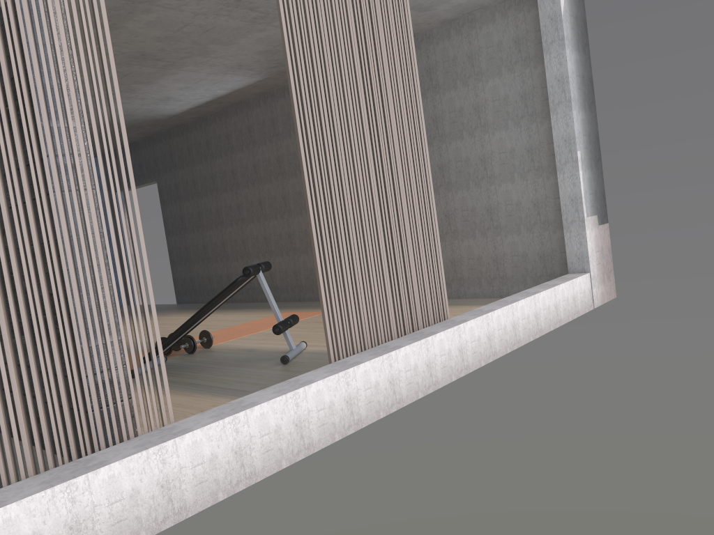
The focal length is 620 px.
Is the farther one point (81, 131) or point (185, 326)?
point (185, 326)

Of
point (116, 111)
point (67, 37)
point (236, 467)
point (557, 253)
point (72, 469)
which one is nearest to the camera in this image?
point (72, 469)

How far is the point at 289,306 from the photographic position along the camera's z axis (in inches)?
309

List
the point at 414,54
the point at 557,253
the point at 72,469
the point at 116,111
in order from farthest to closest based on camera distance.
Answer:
1. the point at 116,111
2. the point at 557,253
3. the point at 414,54
4. the point at 72,469

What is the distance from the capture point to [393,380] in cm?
326

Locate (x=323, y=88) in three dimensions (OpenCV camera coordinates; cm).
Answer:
(-18, -96, 332)

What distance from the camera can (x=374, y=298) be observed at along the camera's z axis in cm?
349

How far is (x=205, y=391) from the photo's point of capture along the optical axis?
4.06 meters

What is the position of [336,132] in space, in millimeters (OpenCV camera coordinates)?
(-111, -732, 3337)

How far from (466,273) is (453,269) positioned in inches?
6.4

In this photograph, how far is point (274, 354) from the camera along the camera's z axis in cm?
493

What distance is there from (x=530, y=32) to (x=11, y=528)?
5369 mm

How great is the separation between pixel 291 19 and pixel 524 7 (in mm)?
3233

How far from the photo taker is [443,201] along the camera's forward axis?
6.46 m

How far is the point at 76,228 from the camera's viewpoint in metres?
2.80

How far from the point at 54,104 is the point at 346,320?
173cm

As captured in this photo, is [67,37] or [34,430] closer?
[34,430]

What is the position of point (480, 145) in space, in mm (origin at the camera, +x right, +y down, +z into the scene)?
(1215, -1194, 6070)

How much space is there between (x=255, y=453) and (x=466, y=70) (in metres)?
4.65

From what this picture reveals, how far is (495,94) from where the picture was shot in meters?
5.88

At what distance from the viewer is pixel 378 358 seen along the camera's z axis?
318cm

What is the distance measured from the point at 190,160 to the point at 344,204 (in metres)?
6.64

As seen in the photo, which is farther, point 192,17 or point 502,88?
point 502,88
